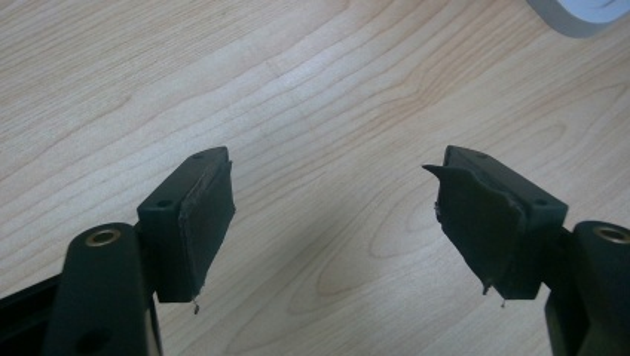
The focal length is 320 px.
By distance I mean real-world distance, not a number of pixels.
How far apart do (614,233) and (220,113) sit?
0.15 meters

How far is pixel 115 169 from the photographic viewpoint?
0.15m

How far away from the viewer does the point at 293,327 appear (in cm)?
14.2

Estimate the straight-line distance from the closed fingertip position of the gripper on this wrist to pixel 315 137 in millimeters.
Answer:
57

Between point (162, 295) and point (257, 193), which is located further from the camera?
point (257, 193)

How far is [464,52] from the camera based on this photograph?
7.00 inches

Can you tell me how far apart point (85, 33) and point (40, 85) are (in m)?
0.04

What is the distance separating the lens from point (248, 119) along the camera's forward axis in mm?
162

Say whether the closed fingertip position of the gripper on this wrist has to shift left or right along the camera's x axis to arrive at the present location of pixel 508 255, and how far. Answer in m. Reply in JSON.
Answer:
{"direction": "right", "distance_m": 0.040}

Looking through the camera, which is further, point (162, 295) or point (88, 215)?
point (88, 215)

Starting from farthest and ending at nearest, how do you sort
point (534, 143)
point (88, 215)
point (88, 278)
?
point (534, 143) > point (88, 215) > point (88, 278)

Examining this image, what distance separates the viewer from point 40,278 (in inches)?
5.53

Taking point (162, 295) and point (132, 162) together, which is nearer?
point (162, 295)

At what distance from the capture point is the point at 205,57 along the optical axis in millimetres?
168

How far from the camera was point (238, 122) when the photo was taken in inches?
6.34

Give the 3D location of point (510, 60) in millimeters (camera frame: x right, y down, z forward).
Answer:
(109, -66, 178)

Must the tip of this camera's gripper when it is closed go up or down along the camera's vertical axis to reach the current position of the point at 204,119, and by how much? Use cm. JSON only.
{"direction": "up", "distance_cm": 2.5}

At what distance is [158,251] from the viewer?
7.5cm

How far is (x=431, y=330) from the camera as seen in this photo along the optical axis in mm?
145

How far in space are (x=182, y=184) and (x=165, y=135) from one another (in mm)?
87

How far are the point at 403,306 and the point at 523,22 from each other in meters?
0.17

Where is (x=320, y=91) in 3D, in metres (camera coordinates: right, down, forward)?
(0.003, -0.045, 0.168)

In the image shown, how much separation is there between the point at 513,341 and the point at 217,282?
13.7cm

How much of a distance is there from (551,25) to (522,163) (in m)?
0.09

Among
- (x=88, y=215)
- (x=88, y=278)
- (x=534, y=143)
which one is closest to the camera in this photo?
(x=88, y=278)

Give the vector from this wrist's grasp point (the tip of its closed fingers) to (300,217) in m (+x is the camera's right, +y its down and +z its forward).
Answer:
(-0.011, 0.023, 0.045)

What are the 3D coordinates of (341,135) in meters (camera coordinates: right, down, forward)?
(0.013, -0.022, 0.163)
